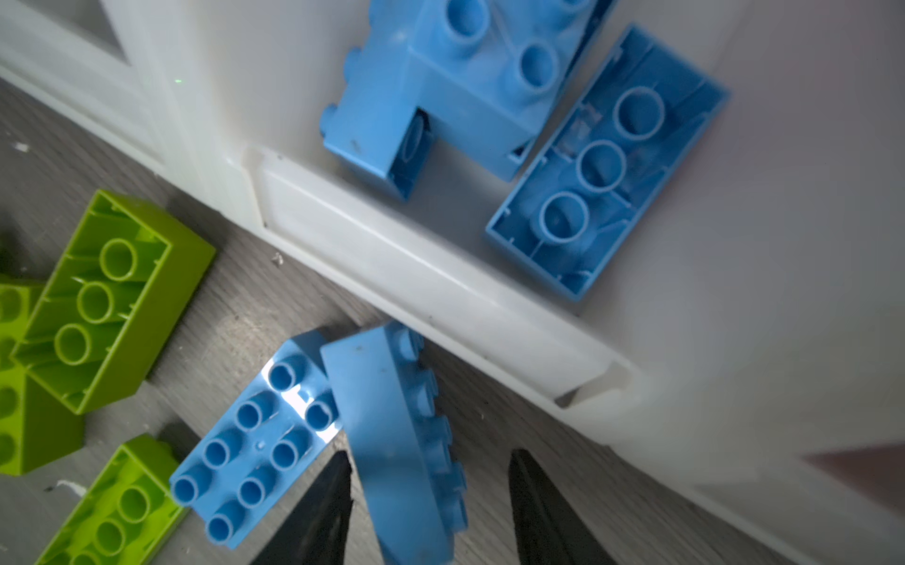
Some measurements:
- Work out how much the end effector should move sideways and vertically to point at the lime green brick @ x=133, y=263.
1: 0.097 meters left / 0.047 meters down 2: 0.097 meters right / 0.047 meters down 3: 0.097 meters left / 0.047 meters up 4: 0.097 meters right / 0.047 meters up
- 3
- Which way should you move, and how far in each direction, so you point directly at the light blue lego @ x=648, y=104?
1: 0.059 meters left / 0.090 meters up 2: 0.059 meters left / 0.090 meters down 3: 0.059 meters right / 0.090 meters down 4: 0.059 meters right / 0.090 meters up
- 4
- If the end effector should aim straight at the blue brick @ x=384, y=391, what in-plane move is needed?
1: 0.012 meters left / 0.023 meters up 2: 0.012 meters left / 0.023 meters down
- 1
